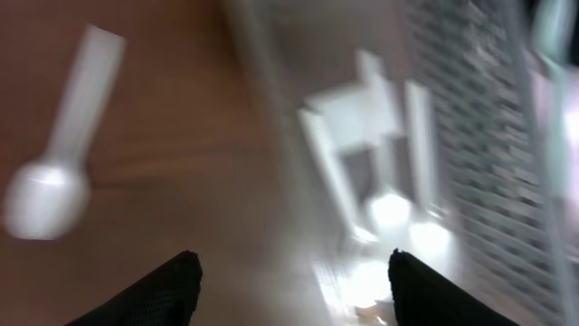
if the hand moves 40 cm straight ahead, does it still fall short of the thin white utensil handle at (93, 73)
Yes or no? No.
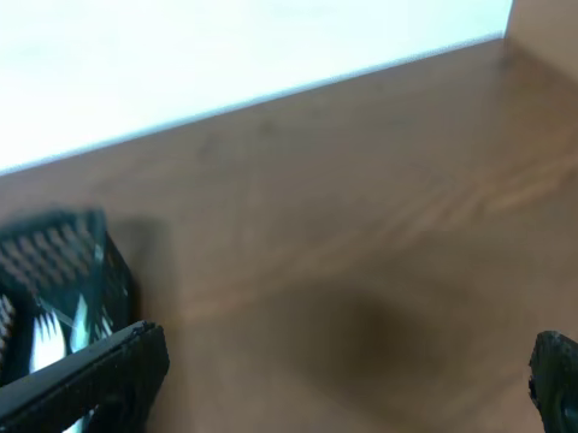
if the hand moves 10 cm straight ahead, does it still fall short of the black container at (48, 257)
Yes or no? Yes.
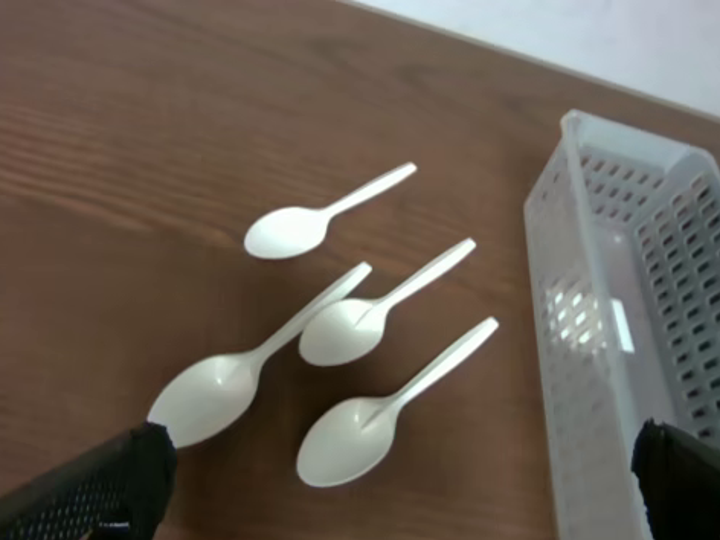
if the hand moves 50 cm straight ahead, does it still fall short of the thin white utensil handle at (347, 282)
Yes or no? No.
